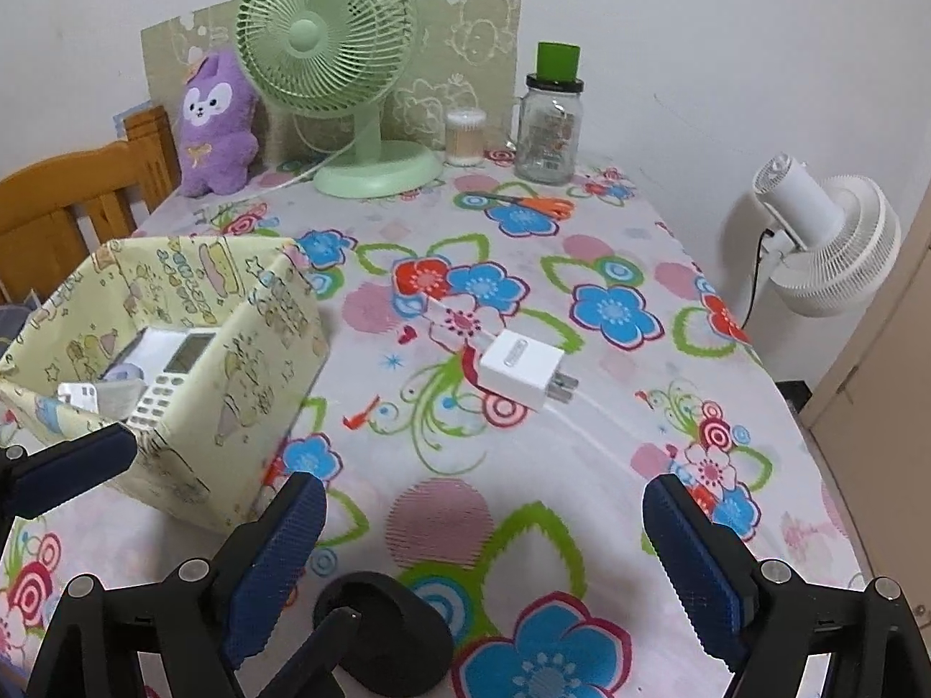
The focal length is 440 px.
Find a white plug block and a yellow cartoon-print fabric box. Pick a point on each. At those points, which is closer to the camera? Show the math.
White plug block: at (516, 367), depth ≈ 27.6 cm
Yellow cartoon-print fabric box: at (205, 458), depth ≈ 17.1 cm
Depths: 17.1 < 27.6
Closer to the camera: yellow cartoon-print fabric box
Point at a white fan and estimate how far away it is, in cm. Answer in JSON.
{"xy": [832, 254], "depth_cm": 53.2}
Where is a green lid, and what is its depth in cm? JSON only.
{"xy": [556, 62], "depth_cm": 43.5}
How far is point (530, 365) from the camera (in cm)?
27.8
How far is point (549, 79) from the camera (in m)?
0.451
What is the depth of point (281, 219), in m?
0.461
